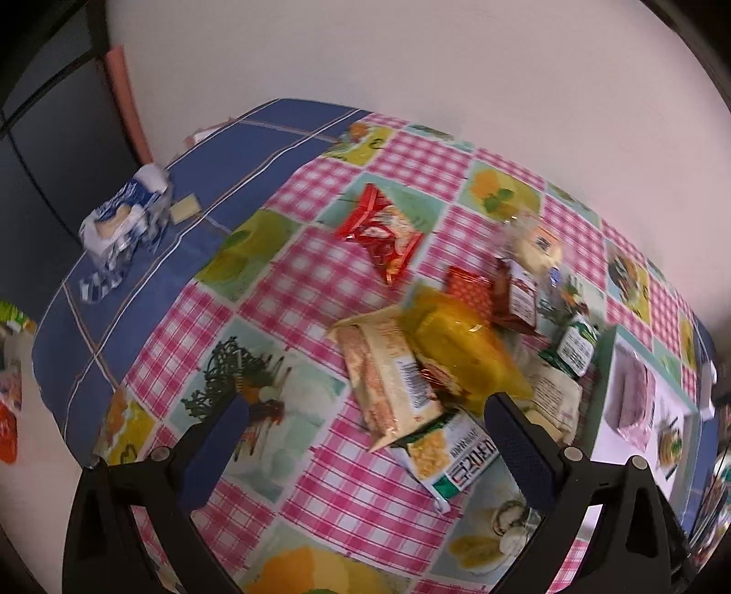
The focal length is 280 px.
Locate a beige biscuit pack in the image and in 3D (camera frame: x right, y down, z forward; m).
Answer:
[389,379], at (0.016, 0.043, 0.179)

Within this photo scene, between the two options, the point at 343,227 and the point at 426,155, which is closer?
the point at 343,227

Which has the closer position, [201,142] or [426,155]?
[426,155]

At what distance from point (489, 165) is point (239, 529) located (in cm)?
51.7

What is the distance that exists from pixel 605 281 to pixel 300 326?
0.39m

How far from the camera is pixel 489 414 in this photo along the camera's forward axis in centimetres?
10.0

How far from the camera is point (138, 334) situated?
216 millimetres

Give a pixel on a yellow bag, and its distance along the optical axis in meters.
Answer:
(462, 338), 0.177 meters

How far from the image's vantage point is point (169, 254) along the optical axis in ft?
0.86

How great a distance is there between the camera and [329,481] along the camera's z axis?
17.8 cm

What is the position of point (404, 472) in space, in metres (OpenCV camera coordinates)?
(0.030, 0.118, 0.185)

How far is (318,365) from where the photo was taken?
0.22 meters

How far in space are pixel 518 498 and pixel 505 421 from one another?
0.536ft

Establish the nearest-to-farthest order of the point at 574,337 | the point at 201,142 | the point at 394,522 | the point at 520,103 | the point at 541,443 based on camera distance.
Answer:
the point at 541,443 → the point at 394,522 → the point at 574,337 → the point at 520,103 → the point at 201,142

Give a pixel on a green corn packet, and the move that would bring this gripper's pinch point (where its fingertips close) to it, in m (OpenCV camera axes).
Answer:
[450,452], offset (0.059, 0.060, 0.039)

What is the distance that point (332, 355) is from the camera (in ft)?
0.73

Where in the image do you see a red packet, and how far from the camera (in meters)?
(384, 233), 0.225 meters

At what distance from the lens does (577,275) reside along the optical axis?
0.915ft

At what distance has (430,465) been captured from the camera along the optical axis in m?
0.17

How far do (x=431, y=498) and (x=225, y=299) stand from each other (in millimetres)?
243

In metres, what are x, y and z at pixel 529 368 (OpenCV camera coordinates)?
(0.148, 0.049, 0.218)
